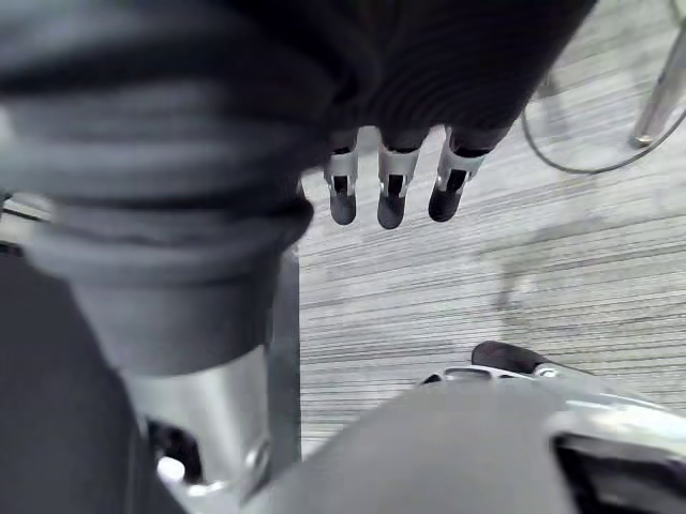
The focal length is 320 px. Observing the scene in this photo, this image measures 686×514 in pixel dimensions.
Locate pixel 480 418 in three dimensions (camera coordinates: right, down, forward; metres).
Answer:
(0.049, 0.050, 0.108)

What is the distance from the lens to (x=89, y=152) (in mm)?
45

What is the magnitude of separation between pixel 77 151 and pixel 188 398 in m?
0.047

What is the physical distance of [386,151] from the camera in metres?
0.135

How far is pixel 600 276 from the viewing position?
0.512m

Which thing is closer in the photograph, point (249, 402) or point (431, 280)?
point (249, 402)

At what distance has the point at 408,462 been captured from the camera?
8.4 centimetres

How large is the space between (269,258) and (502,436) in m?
0.096

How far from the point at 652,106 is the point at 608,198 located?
0.454 ft

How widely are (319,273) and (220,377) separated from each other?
25.28 inches

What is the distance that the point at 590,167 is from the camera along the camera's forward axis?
540mm

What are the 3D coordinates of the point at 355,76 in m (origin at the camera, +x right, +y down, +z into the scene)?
(0.004, -0.036, 0.061)

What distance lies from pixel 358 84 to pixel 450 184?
96 mm

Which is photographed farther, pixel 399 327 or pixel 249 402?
pixel 399 327

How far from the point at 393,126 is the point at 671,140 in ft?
2.259

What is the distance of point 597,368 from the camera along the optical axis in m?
0.492

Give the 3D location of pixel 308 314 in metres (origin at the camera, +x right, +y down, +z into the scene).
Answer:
(-0.057, 0.097, 0.703)

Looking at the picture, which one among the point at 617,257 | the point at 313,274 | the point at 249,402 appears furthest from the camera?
the point at 313,274

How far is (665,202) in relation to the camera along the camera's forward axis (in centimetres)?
49.1

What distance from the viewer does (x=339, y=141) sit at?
123mm

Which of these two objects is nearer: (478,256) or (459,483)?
(459,483)

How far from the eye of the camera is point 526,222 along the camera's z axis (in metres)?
0.565

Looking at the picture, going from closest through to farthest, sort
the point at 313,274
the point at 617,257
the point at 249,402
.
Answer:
the point at 249,402, the point at 617,257, the point at 313,274
